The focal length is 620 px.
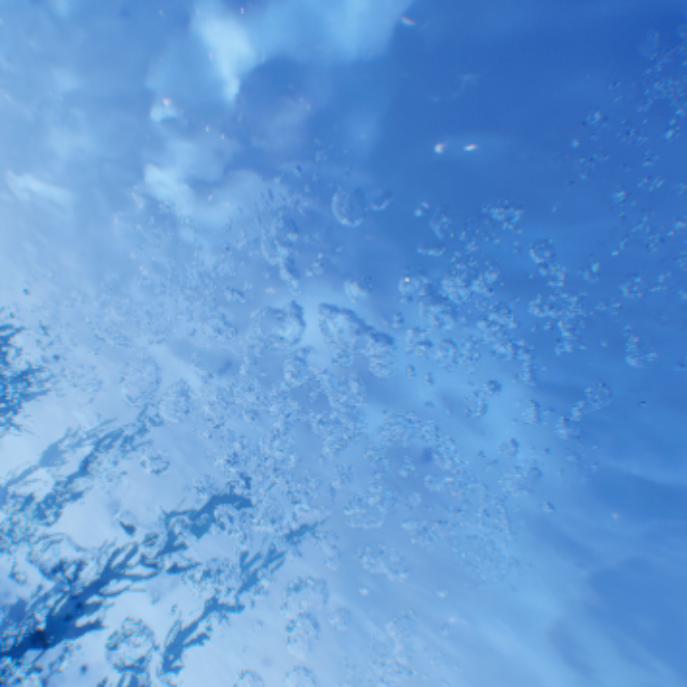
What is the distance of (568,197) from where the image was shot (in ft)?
32.3

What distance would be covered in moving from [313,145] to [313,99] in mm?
818

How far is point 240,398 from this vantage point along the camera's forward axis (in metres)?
18.4

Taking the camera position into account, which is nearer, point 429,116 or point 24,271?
point 429,116

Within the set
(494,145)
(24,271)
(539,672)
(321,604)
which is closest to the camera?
(494,145)

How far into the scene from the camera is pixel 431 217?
11.4 m

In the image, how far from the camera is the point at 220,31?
12248mm

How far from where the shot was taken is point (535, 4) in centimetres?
897

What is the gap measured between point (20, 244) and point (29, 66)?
8.63 m

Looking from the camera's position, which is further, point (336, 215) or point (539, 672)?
point (539, 672)

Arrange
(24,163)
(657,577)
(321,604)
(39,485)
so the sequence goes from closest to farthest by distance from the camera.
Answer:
1. (657,577)
2. (24,163)
3. (321,604)
4. (39,485)

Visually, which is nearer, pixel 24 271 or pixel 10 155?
pixel 10 155

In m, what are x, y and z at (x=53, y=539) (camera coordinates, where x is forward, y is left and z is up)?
(52.64, 27.30, -18.36)

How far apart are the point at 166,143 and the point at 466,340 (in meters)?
8.46

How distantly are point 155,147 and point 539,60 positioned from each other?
9.37m

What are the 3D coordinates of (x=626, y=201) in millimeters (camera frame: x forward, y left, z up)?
(9418, -3675, 1841)

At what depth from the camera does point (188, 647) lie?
38.4m

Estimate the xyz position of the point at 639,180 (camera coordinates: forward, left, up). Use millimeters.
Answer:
(9198, -3737, 2061)

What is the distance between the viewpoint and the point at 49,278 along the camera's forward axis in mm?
23289

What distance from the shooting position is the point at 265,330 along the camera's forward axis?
52.3 ft

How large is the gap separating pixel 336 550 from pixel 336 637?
17.9 feet

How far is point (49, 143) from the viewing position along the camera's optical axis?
18.3 meters

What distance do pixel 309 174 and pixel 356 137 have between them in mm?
1392
